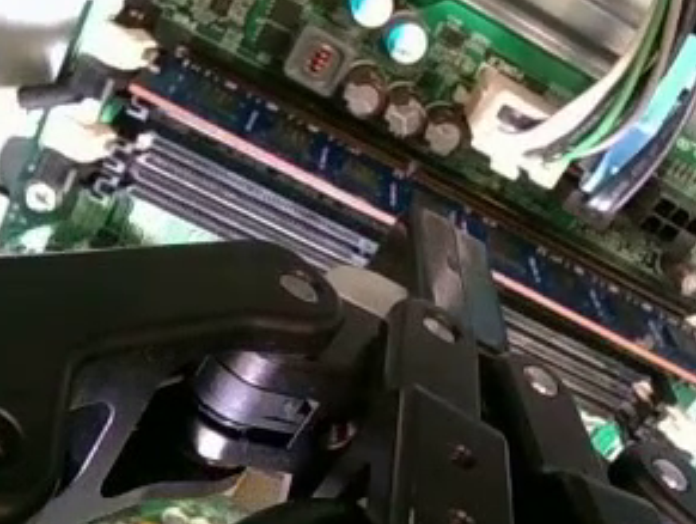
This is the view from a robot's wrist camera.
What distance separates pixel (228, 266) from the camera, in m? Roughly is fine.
approximately 0.11 meters
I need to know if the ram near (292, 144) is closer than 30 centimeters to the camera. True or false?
true
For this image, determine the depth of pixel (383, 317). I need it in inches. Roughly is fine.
approximately 5 inches
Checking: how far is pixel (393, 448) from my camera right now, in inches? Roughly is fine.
approximately 3 inches
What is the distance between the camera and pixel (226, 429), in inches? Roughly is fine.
approximately 4 inches
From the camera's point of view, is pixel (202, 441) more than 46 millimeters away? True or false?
true
